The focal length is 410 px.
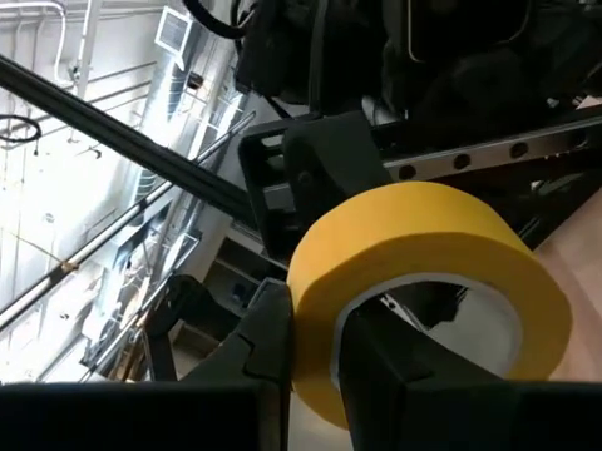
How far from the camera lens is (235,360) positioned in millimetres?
62

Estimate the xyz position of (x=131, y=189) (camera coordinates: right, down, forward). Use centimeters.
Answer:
(-196.0, -41.2, 447.4)

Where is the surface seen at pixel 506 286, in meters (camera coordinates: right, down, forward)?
(0.044, 0.013, 0.090)

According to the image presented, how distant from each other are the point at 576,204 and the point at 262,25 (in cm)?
46.2

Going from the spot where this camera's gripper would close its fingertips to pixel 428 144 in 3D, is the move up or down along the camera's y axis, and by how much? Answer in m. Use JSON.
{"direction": "up", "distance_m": 0.050}

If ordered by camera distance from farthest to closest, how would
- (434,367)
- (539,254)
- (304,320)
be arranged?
(539,254) → (304,320) → (434,367)

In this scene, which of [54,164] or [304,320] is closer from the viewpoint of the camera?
[304,320]

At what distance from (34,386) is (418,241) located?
70 millimetres

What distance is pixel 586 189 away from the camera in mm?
494

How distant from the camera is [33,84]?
1.818 feet

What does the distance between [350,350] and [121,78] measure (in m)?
4.305

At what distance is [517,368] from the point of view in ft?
0.330

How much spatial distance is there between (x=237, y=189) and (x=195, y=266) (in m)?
4.743

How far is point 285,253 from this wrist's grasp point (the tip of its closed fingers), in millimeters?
66

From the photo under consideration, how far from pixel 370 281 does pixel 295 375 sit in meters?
0.028

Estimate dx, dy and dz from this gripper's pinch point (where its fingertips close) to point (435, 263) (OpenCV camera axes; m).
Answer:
(0.027, -0.011, -0.023)

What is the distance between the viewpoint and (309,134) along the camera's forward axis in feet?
0.455

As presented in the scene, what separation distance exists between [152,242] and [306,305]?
17.469 feet

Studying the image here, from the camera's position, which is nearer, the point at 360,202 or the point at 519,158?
the point at 360,202

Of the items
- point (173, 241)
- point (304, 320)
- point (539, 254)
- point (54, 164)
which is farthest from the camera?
point (173, 241)

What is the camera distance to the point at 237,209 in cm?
58.9

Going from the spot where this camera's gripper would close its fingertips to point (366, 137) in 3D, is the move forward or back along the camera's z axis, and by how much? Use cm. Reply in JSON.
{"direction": "forward", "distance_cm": 2.7}

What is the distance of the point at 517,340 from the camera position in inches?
3.82

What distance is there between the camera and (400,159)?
15.3 cm

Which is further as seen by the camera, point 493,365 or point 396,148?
point 396,148

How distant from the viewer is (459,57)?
156 millimetres

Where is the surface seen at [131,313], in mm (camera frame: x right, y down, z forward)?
(-2191, 1137, 4993)
